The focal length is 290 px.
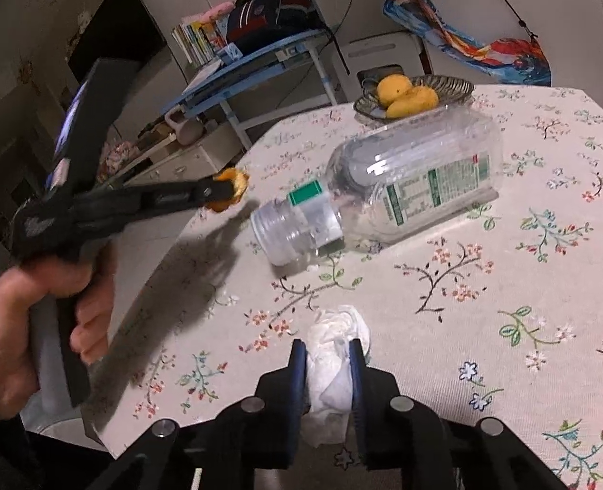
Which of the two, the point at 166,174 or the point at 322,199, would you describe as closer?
the point at 322,199

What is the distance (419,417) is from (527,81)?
1.179m

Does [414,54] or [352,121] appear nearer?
[352,121]

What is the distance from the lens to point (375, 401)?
74 mm

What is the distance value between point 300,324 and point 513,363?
0.368ft

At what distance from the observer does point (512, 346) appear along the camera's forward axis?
9.6 centimetres

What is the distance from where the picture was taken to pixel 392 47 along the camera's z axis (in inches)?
35.57

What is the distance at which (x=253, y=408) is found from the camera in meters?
0.073

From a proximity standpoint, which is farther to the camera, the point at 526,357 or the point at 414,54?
the point at 414,54

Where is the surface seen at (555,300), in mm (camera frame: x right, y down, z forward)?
(120, 23, 98)

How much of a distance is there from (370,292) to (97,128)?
175 mm

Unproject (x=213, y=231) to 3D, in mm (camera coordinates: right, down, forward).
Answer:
(-90, -15, 288)

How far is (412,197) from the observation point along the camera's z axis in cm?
15.3

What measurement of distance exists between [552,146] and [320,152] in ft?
0.786

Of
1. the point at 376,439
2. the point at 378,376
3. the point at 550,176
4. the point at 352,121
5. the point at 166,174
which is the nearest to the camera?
the point at 376,439

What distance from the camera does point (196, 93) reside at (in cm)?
113.2

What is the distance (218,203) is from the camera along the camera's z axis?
23.6cm

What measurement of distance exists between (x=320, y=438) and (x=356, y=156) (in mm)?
143

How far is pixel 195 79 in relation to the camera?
112.9cm

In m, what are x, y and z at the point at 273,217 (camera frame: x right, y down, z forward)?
(-0.016, -0.016, 0.170)

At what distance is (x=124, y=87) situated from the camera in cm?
12.4

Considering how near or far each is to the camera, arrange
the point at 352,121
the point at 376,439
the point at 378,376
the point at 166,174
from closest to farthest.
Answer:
1. the point at 376,439
2. the point at 378,376
3. the point at 352,121
4. the point at 166,174

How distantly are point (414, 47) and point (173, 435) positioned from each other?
1.235 meters
